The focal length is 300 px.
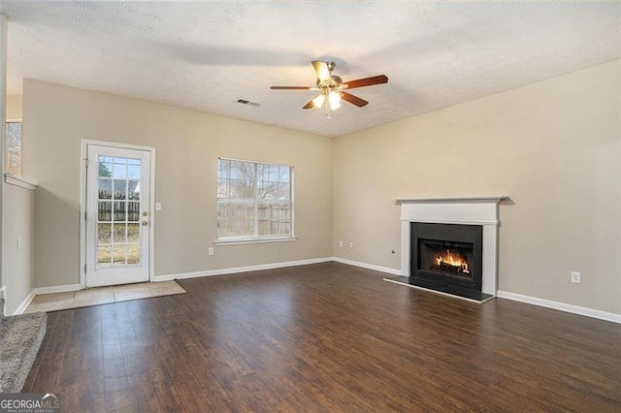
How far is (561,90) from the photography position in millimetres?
3645

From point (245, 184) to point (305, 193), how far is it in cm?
132

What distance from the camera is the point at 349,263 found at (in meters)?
6.43

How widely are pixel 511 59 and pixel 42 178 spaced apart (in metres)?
5.89

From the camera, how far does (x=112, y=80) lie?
155 inches

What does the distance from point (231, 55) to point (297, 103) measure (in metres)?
1.56

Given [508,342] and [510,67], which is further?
[510,67]

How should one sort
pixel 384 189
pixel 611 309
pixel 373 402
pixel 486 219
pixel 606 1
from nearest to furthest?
pixel 373 402
pixel 606 1
pixel 611 309
pixel 486 219
pixel 384 189

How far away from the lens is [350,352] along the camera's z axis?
2512mm

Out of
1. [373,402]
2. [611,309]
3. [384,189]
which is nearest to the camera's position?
[373,402]

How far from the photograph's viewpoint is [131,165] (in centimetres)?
465

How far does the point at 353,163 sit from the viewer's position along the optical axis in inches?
252

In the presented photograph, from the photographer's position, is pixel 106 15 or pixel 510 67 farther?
pixel 510 67

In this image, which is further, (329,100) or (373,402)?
(329,100)

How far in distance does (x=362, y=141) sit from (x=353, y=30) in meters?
3.52

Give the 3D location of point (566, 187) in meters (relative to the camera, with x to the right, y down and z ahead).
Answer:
(3.05, -0.23, 3.61)

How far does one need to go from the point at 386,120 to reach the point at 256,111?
233cm

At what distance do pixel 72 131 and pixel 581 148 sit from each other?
648cm

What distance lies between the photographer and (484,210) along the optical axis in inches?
168

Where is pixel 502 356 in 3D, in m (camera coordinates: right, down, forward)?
(1.56, 1.22, 2.46)

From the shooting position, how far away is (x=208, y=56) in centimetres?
325

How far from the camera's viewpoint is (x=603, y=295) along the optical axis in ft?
10.9

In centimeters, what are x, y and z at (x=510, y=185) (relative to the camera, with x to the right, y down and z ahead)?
(271, -28, 409)
